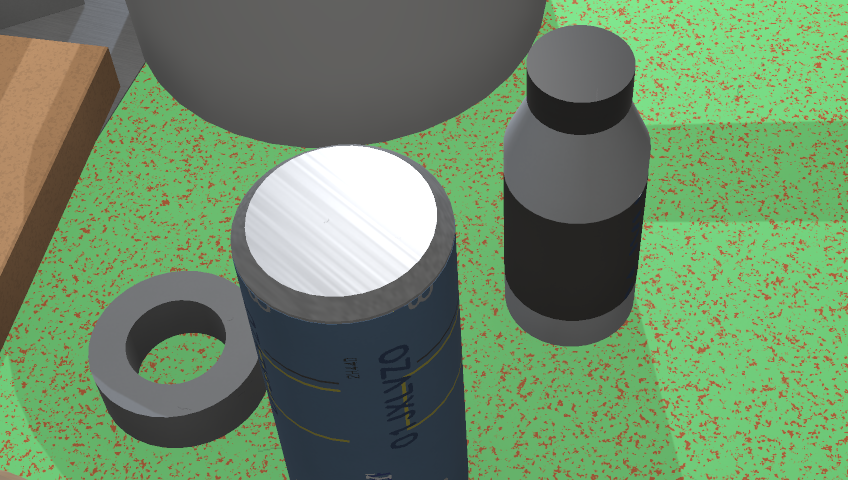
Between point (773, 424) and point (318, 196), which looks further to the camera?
point (773, 424)

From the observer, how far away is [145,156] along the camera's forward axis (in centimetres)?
53.0

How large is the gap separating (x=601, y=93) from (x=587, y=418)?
11.5cm

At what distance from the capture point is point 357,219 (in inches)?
13.17

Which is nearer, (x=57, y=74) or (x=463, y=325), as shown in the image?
(x=463, y=325)

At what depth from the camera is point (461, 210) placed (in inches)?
19.95

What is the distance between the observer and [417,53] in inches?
19.54

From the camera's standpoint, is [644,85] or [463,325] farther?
[644,85]

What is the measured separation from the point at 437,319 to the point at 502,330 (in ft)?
0.447

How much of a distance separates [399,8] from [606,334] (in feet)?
0.418

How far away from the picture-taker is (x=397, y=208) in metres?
0.336

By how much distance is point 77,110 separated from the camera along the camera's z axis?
1.686 ft

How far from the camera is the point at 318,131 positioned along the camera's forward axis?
520 millimetres

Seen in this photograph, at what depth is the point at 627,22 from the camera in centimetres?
56.0

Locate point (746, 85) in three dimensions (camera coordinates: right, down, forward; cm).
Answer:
(12.0, -5.8, 53.6)

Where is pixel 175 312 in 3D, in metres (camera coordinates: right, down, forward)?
(-0.081, 0.024, 0.470)

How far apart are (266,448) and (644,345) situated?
0.126 meters
